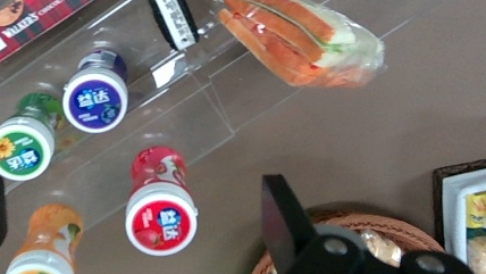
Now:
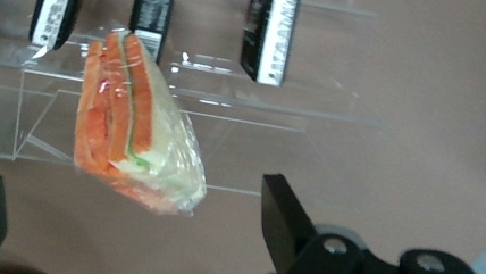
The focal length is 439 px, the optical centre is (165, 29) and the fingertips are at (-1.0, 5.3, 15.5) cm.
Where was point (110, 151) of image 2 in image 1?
[308, 57]
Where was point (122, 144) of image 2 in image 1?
[312, 46]
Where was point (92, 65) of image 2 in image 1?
[234, 26]
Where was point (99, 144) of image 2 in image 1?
[296, 61]
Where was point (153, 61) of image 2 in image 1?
out of view
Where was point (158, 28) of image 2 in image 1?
out of view
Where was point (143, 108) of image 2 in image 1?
[302, 14]
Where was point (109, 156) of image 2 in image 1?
[310, 60]
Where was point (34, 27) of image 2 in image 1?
[172, 39]
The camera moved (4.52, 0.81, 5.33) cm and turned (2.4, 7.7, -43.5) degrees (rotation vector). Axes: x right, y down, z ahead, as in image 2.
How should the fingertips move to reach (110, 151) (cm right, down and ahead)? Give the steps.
In image 1: (308, 57)
Lens distortion: small
With the camera's turn undone = (308, 57) rotated by (-2.4, -7.7, 43.5) degrees = (188, 141)
Parallax in x = 188 - 110 = 78 px
Pixels from centre = 188 - 165 = 23 px
Depth = (focal length · move right - pixels from centre · move ahead) / parallax = (439 · 4.52 - 23 · 5.33) / 78 = (1984.28 - 122.59) / 78 = 1861.69 / 78 = 23.9 cm
Right of the camera = (x - centre x) · depth / focal length = (110 - 165) · 23.9 / 439 = -3.0 cm
Down from the camera = (y - centre y) · depth / focal length = (151 - 29) · 23.9 / 439 = 6.6 cm
Offset = (right, down, depth) - fingertips = (-3.0, 6.6, 23.9) - (-1.0, 5.3, 15.5) = (-2.0, 1.3, 8.4) cm
If I closed now, would that point be between the fingertips? no
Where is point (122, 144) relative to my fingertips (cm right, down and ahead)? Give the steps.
In image 1: (312, 46)
Lens distortion: small
With the camera's turn undone = (312, 46) rotated by (-2.4, -7.7, 43.5) degrees = (198, 135)
Parallax in x = 198 - 122 = 76 px
Pixels from centre = 198 - 165 = 33 px
Depth = (focal length · move right - pixels from centre · move ahead) / parallax = (439 · 4.52 - 33 · 5.33) / 76 = (1984.28 - 175.89) / 76 = 1808.39 / 76 = 23.8 cm
Right of the camera = (x - centre x) · depth / focal length = (122 - 165) · 23.8 / 439 = -2.3 cm
Down from the camera = (y - centre y) · depth / focal length = (144 - 29) · 23.8 / 439 = 6.2 cm
Offset = (right, down, depth) - fingertips = (-2.3, 6.2, 23.8) - (-1.0, 5.3, 15.5) = (-1.3, 0.9, 8.3) cm
If I closed now, would that point be between the fingertips? no
